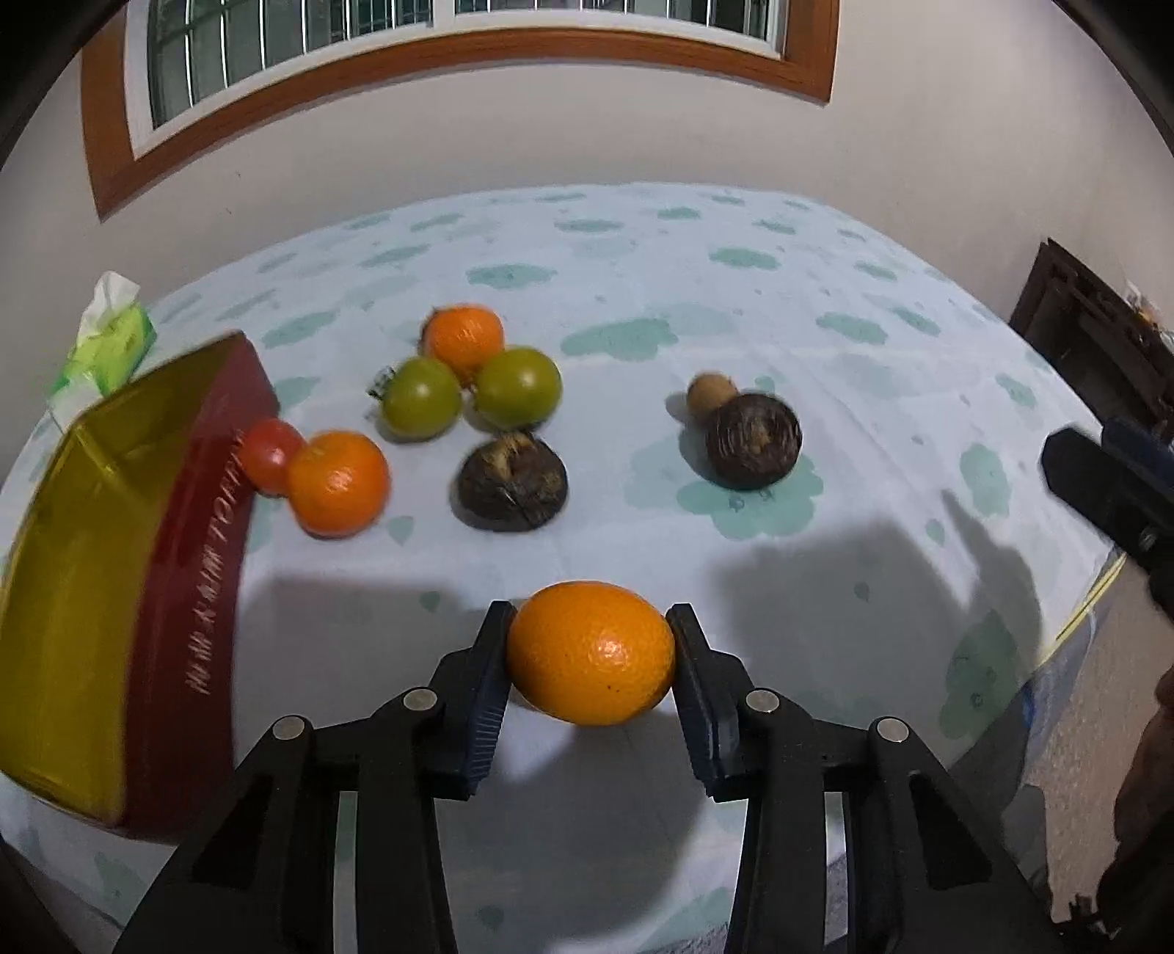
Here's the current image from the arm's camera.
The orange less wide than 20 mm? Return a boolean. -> False
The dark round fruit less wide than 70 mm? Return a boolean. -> True
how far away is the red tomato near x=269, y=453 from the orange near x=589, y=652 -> About 158 mm
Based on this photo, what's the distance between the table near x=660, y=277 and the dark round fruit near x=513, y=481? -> About 234 mm
